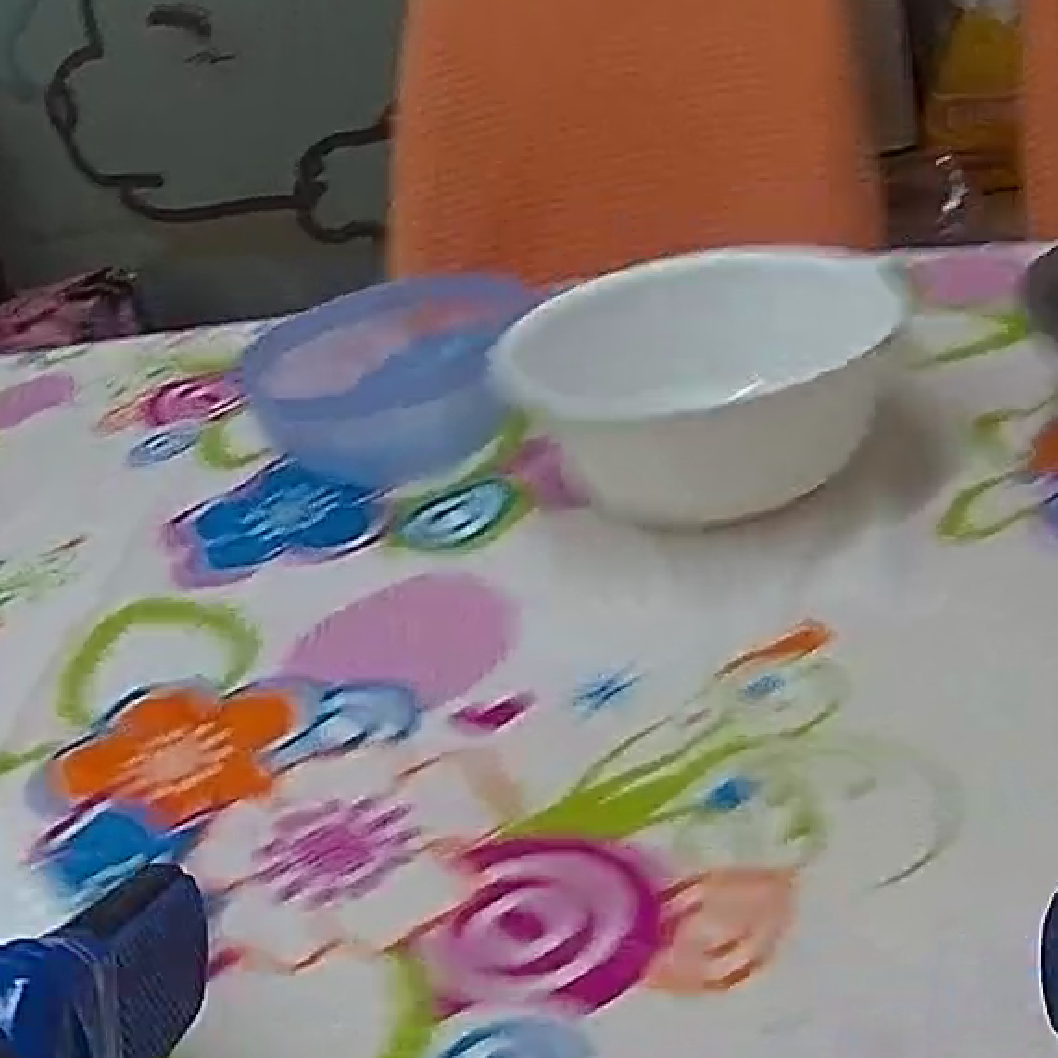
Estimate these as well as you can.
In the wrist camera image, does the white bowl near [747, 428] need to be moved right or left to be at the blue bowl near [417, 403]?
Left
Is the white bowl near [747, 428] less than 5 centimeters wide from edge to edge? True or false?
False
